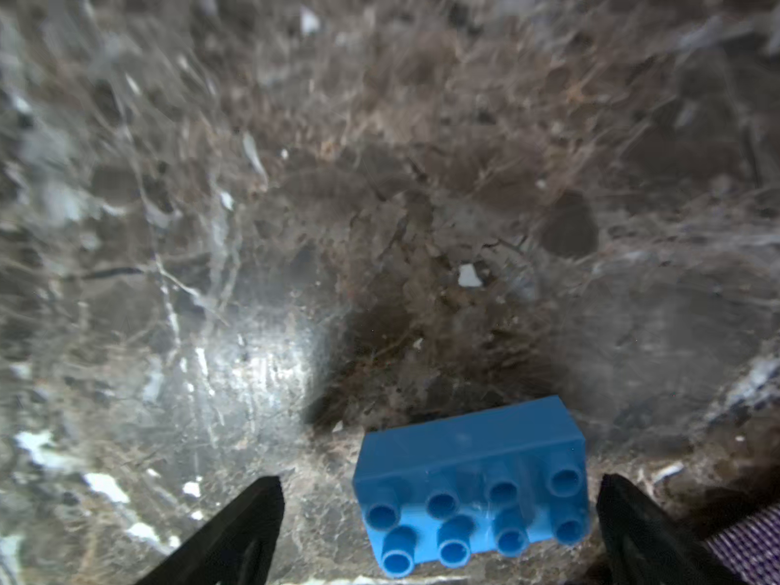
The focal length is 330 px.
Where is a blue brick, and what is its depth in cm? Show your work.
Position in the image: (471, 483)
Edges: (361, 511), (584, 466)
Size in the image = sqrt((584 - 361)^2 + (511 - 466)^2) = 227 px
Actual size ≈ 6.0 cm
Depth = focal length * actual size / size in the image = 330 * 6.0 / 227 = 8.7 cm
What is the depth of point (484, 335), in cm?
10.0
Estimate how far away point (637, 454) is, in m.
0.113
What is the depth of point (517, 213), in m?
0.090
